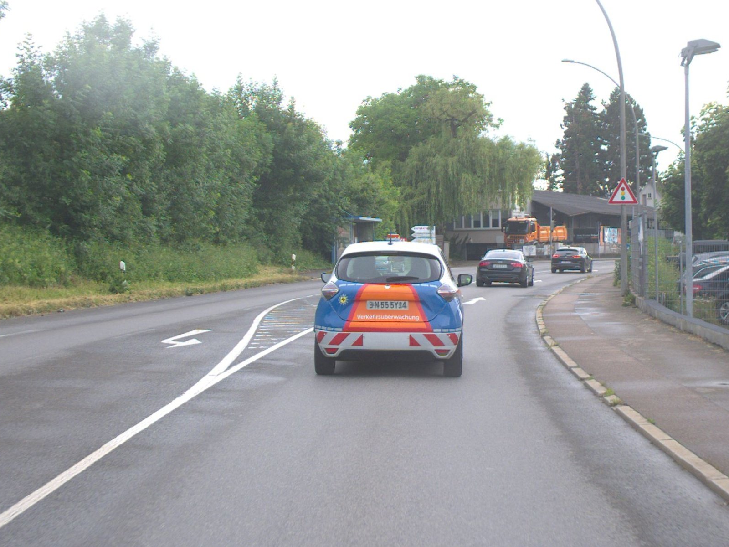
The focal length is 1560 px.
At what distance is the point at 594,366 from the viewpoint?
1891 centimetres

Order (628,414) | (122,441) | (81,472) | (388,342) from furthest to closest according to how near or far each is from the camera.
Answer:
(388,342) → (628,414) → (122,441) → (81,472)

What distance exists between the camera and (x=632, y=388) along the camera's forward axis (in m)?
16.2

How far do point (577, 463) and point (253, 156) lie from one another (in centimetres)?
5749

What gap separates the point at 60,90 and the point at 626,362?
26973 millimetres

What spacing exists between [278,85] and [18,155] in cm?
3312

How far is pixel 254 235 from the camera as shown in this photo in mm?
67645

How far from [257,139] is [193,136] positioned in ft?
49.7

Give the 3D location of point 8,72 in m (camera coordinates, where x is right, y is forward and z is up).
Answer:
(-9.13, 40.13, 5.12)

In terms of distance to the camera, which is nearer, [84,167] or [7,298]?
[7,298]

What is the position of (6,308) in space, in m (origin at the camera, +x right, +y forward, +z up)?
(-7.09, 30.98, -0.69)

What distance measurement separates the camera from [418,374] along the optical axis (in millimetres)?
16957

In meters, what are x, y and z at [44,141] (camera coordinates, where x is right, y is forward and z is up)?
(-8.72, 42.73, 3.59)

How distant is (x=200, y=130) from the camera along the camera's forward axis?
1965 inches

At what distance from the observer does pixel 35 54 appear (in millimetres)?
43700

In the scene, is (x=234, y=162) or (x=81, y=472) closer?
(x=81, y=472)

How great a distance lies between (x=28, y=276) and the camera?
3739cm

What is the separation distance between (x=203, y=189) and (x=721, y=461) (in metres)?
47.9

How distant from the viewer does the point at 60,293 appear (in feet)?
123

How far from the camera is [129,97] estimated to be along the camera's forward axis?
150ft

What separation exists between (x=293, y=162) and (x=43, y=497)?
65.6 metres

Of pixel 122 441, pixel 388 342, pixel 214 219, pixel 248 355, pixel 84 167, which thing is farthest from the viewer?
pixel 214 219

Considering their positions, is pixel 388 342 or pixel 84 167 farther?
pixel 84 167
